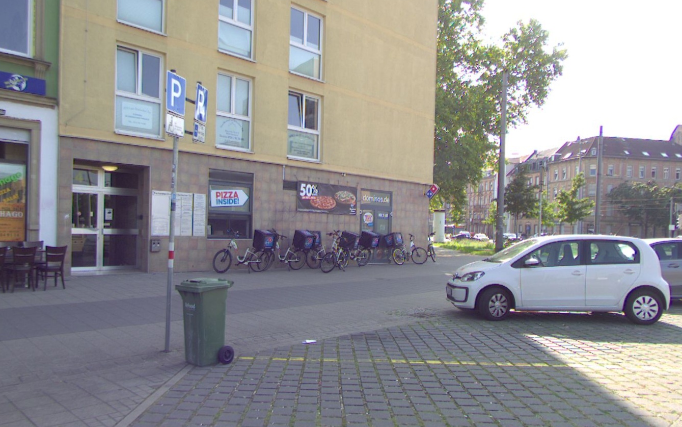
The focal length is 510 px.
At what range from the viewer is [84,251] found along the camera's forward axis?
16.0m

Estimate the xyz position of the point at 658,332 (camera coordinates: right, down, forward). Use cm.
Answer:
(466, 169, 794)

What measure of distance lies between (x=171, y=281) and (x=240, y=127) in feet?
18.4

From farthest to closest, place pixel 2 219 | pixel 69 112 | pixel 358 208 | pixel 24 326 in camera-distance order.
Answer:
1. pixel 358 208
2. pixel 69 112
3. pixel 2 219
4. pixel 24 326

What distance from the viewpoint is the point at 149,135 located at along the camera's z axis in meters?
12.9

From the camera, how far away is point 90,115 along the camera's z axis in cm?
1185

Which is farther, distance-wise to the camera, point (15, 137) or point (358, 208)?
point (358, 208)

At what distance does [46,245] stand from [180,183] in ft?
15.2

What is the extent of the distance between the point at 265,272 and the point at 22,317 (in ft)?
25.1

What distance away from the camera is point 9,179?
432 inches

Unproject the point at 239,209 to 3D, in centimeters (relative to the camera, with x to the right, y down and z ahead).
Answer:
(-312, -12, 1525)

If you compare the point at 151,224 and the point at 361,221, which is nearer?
the point at 151,224

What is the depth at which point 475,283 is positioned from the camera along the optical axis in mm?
9117

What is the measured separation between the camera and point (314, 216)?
17.5m

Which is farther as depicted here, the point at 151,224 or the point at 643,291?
the point at 151,224

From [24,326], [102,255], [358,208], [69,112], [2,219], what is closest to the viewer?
[24,326]

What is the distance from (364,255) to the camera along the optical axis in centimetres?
1856

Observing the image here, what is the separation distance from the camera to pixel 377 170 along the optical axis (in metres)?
19.8

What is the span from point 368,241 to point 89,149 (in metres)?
9.99

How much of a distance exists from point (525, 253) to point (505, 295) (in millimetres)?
782

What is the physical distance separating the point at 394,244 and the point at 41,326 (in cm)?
1482

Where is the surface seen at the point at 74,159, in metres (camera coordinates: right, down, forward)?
(-6.62, -1.31, 12.01)

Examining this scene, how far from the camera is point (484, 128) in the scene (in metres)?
37.4
